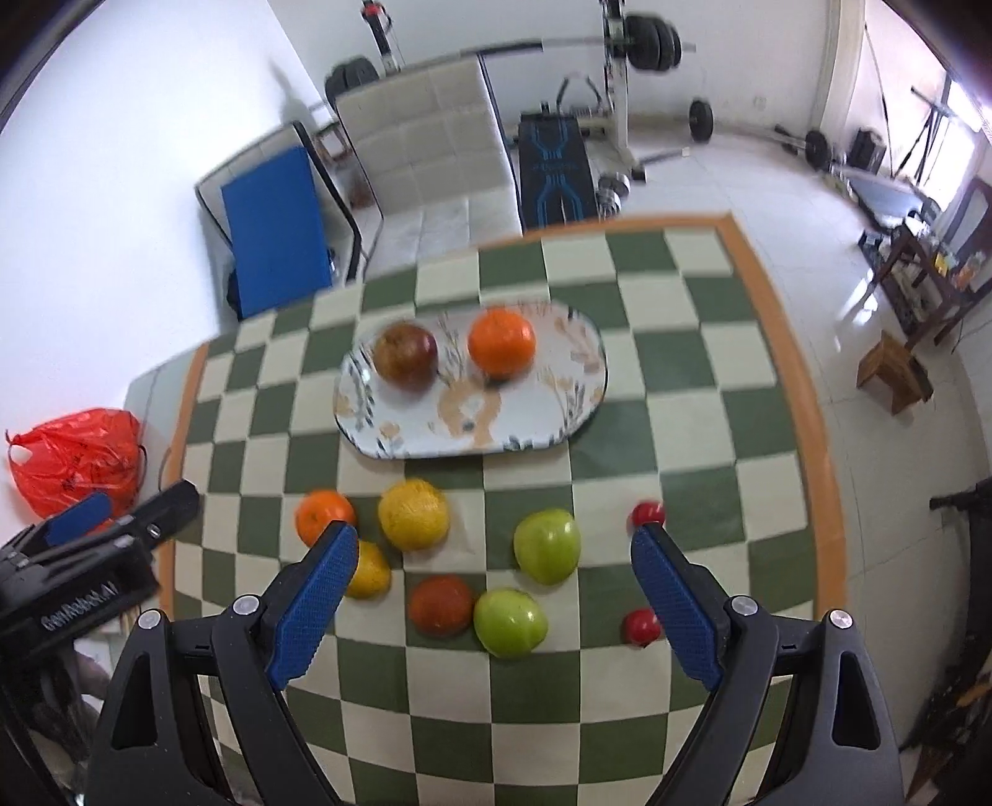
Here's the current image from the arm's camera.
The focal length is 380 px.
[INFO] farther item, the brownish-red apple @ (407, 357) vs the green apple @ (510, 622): The brownish-red apple
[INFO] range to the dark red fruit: 267 millimeters
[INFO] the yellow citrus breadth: 60 millimeters
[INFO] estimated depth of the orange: 331 millimeters
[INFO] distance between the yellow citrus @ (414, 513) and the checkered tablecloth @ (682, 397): 264 millimeters
